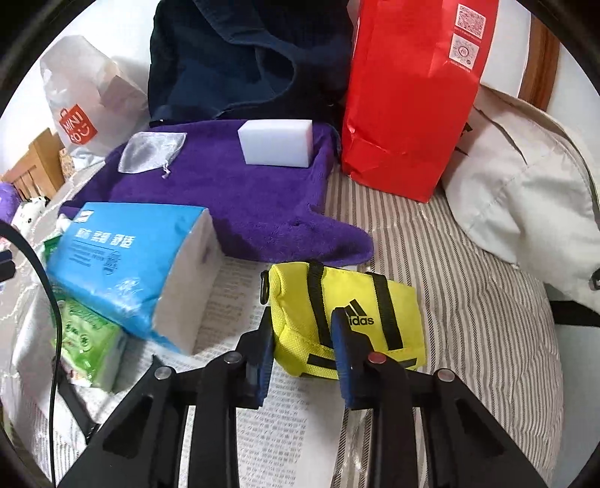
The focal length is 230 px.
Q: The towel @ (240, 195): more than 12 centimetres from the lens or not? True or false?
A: True.
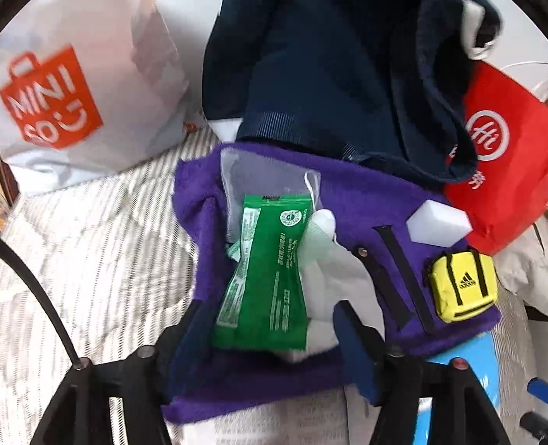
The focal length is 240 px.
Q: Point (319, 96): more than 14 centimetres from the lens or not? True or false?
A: True.
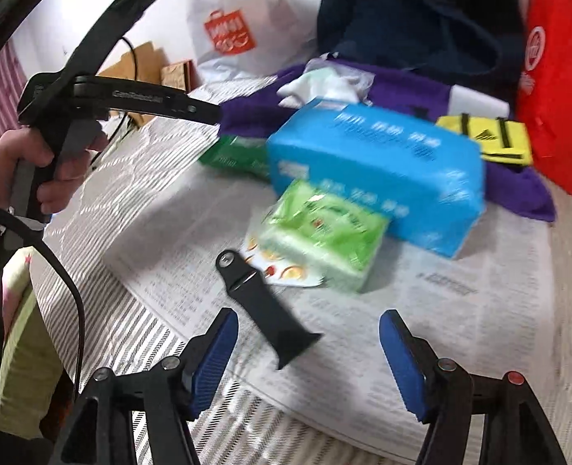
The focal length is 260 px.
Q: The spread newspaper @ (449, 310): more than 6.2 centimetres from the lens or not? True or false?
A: True.
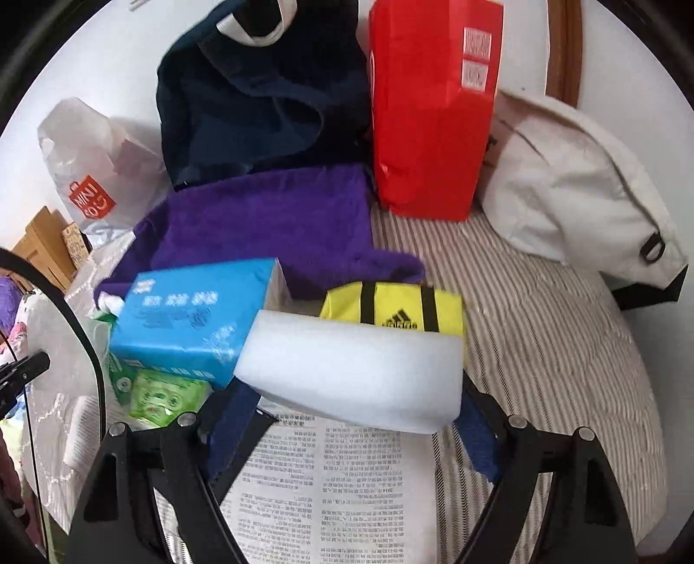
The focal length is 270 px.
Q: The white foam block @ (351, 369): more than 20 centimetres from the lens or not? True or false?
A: False.
